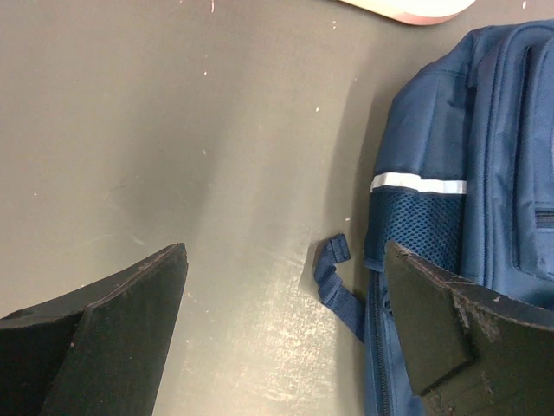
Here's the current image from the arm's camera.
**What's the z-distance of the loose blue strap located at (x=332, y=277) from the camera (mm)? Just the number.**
297

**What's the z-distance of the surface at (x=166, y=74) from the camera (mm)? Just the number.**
282

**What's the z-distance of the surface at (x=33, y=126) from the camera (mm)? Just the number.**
257

